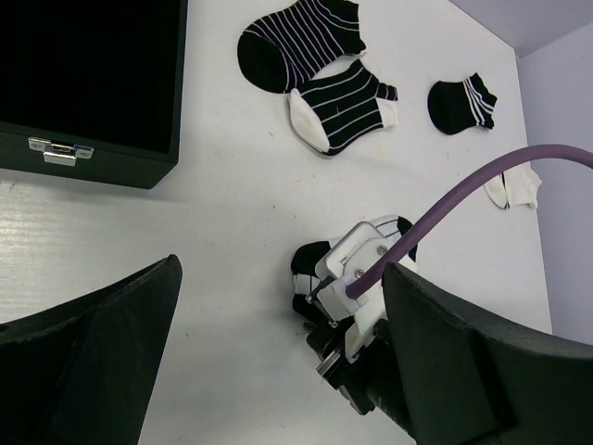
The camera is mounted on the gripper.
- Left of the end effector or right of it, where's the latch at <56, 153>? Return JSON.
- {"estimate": "left"}
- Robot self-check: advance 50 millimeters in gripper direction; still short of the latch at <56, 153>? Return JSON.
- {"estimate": true}
